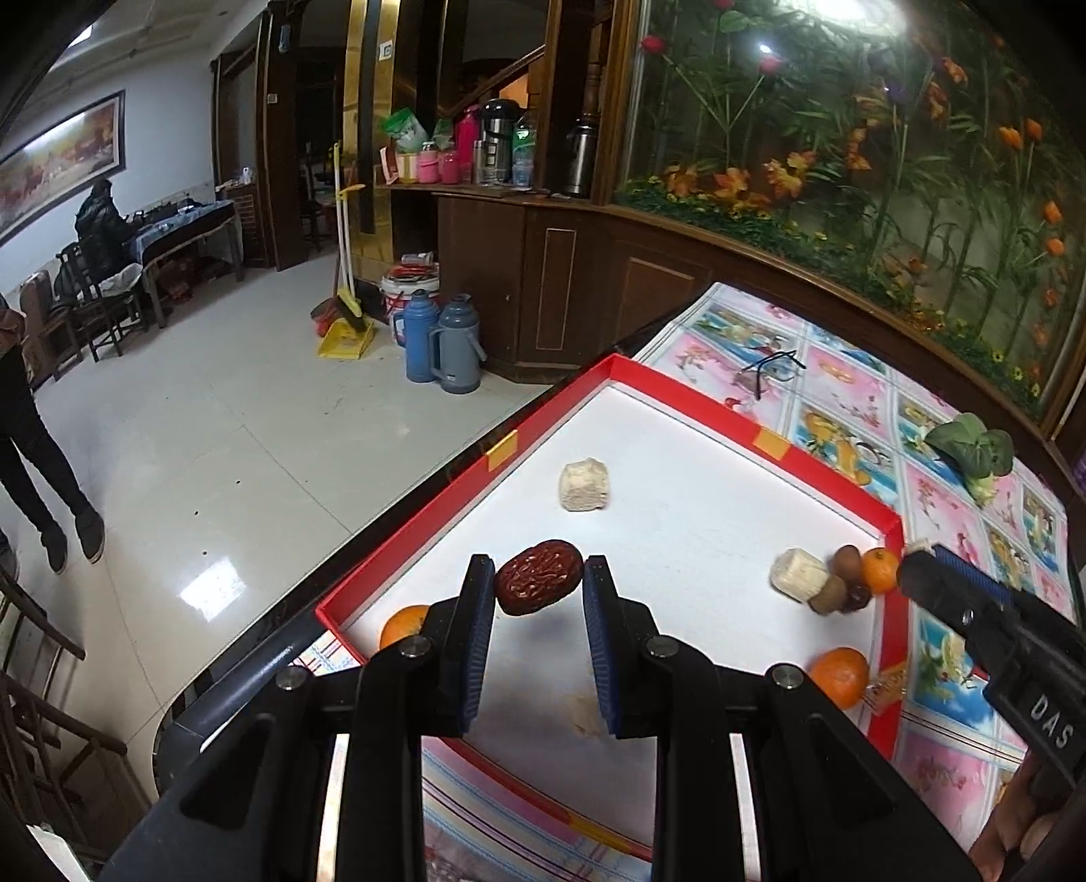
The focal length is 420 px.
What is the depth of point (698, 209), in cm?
105.5
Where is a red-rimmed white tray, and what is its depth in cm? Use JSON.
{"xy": [682, 389], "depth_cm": 28.2}
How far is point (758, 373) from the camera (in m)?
0.39
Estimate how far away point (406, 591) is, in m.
0.18
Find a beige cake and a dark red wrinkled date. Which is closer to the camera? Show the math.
Beige cake: pixel (584, 483), depth ≈ 21.0 cm
Dark red wrinkled date: pixel (538, 587), depth ≈ 11.3 cm
Depths: 11.3 < 21.0
Closer to the camera: dark red wrinkled date
